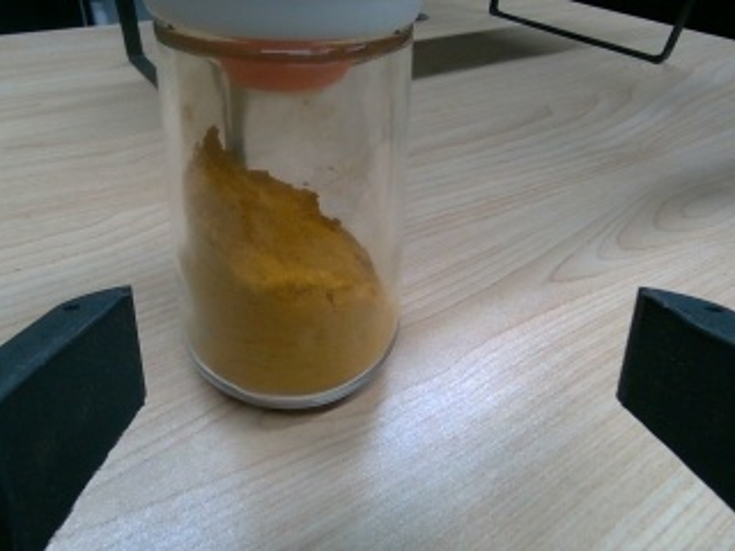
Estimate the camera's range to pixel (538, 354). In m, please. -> 0.160 metres
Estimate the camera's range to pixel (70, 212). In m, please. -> 0.192 metres
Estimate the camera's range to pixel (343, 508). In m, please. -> 0.118 metres
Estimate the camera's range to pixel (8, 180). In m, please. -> 0.204 metres
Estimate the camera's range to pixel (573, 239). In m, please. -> 0.209 metres
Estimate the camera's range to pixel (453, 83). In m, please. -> 0.338 metres
